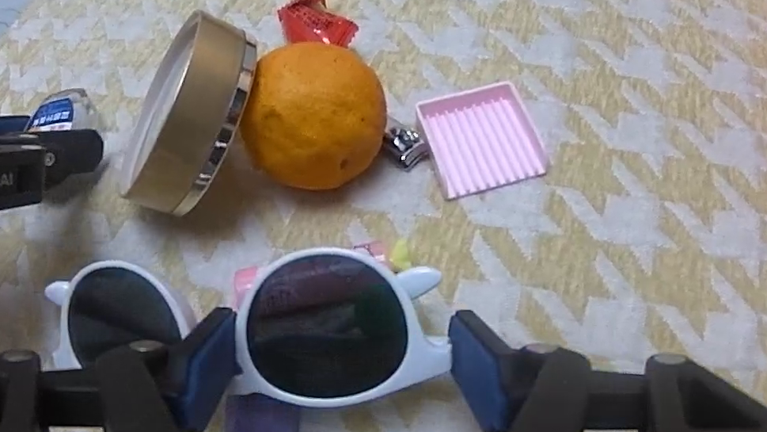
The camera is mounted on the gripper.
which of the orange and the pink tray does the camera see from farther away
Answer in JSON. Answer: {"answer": "pink tray"}
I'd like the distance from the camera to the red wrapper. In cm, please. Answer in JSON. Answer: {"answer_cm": 26.1}
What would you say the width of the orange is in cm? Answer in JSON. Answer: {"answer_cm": 4.9}
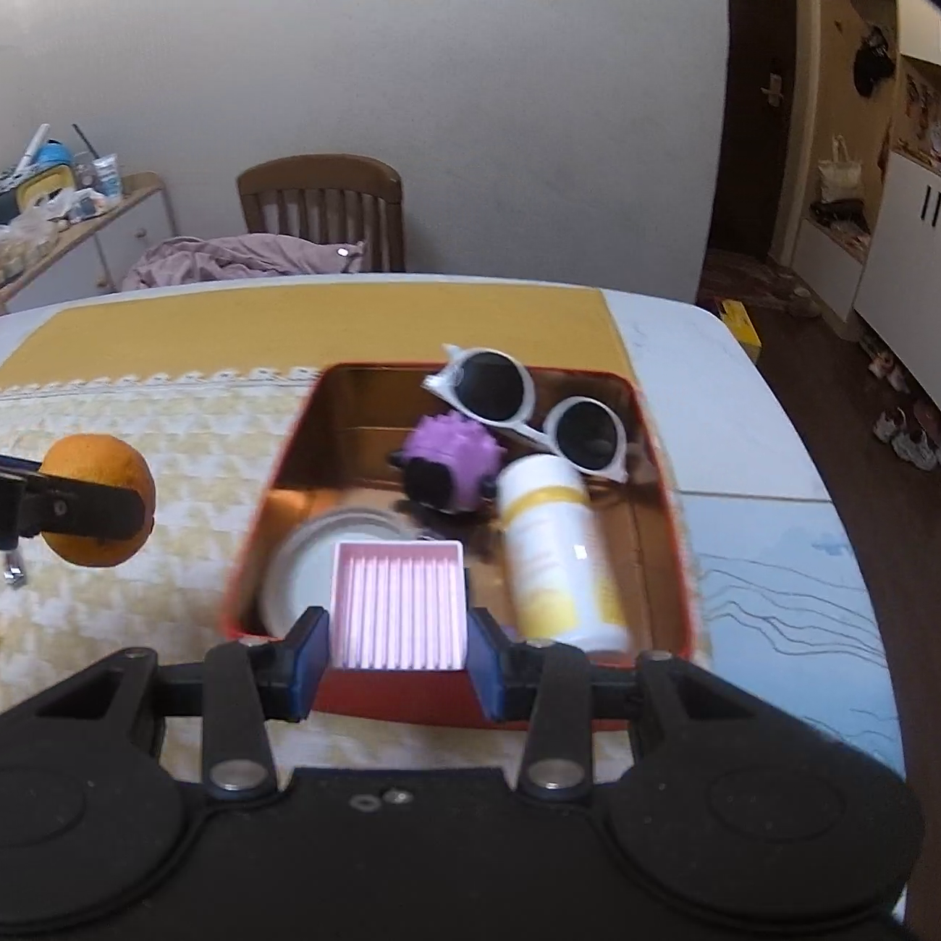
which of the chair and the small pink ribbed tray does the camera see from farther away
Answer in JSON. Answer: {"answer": "chair"}
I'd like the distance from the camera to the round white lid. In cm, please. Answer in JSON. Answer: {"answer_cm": 24.5}
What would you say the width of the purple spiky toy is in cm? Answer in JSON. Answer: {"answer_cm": 5.0}
